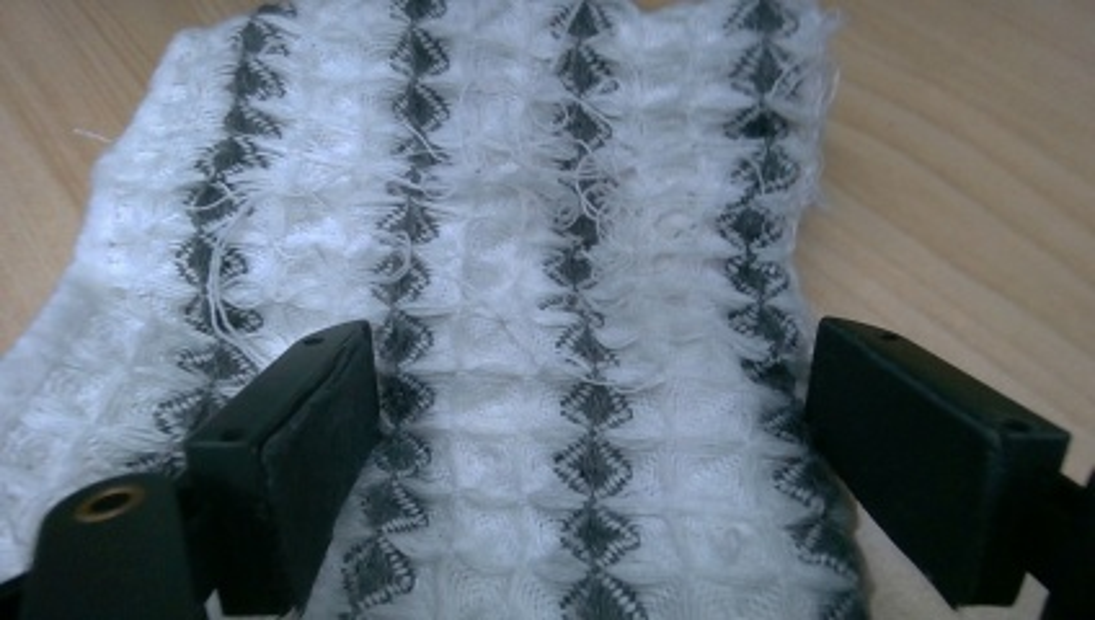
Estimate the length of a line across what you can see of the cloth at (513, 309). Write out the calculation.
Physical span ≈ 13.3 cm
Edges: (45, 309), (804, 309)
Span in pixels = 804 − 45 = 759 px
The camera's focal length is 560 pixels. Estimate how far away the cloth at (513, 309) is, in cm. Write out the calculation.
Distance from the camera = focal length × physical span / span in pixels = 560 × 13.3 / 759 = 9.8 cm
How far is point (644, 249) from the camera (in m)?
0.103
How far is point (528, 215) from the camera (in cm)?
10.6
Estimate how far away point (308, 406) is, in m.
0.067
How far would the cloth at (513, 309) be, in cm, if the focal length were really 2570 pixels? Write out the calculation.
Distance from the camera = focal length × physical span / span in pixels = 2570 × 13.3 / 759 = 45.0 cm
